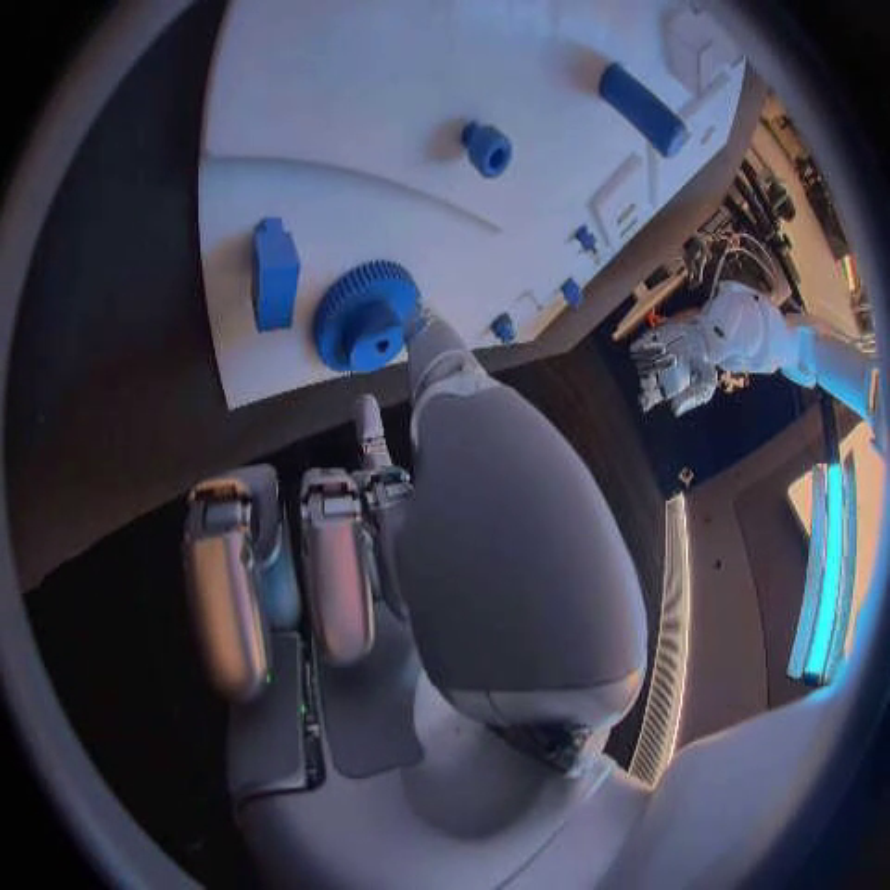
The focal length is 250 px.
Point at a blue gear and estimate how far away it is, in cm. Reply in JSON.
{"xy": [360, 323], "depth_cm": 10.9}
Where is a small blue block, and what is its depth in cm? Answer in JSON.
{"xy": [277, 260], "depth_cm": 5.4}
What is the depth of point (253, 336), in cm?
9.2
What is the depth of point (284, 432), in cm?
18.1
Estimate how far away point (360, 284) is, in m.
0.099
